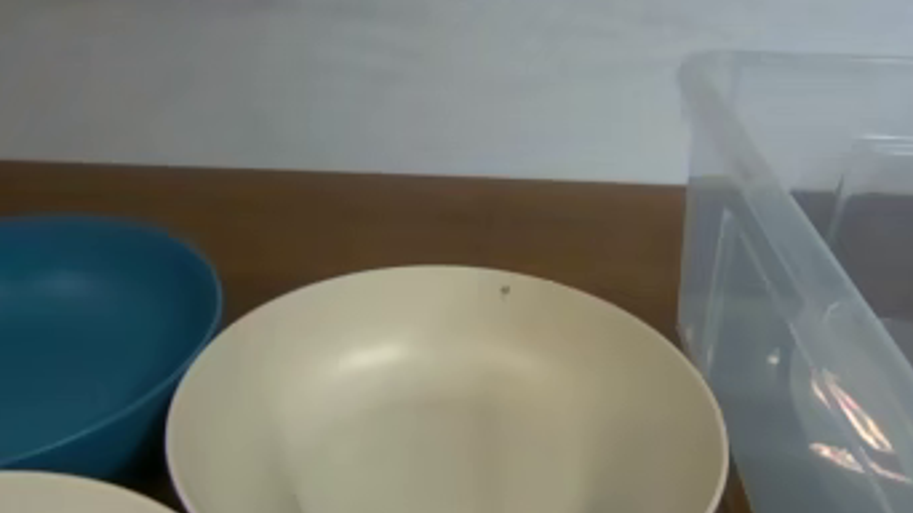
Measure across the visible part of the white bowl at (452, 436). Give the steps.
Physical span ~ 18.4 cm
Edge pixels: (172, 467), (727, 467)
Span in pixels = 727 - 172 = 555 px
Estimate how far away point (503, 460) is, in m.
0.36
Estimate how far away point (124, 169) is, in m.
0.64
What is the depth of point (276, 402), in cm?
36.1
